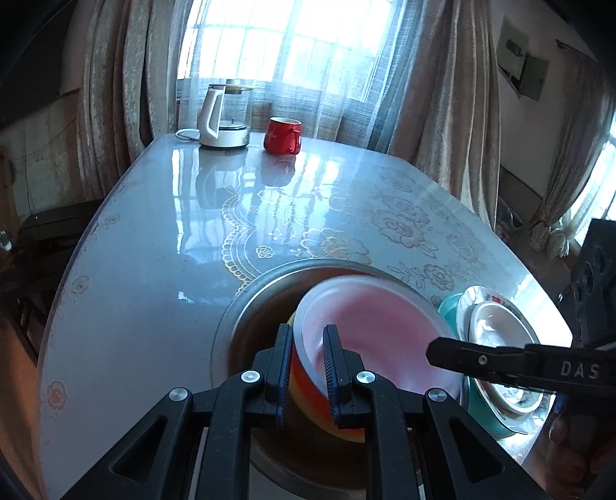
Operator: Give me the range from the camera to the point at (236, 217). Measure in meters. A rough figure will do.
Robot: 0.30
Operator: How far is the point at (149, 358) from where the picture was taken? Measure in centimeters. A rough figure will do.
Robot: 14
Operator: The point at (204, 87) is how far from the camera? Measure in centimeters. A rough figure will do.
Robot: 68
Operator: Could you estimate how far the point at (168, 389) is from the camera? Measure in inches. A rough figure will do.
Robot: 5
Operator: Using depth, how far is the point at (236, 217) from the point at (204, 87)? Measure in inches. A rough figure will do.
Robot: 33
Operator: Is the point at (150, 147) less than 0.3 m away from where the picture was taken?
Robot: no
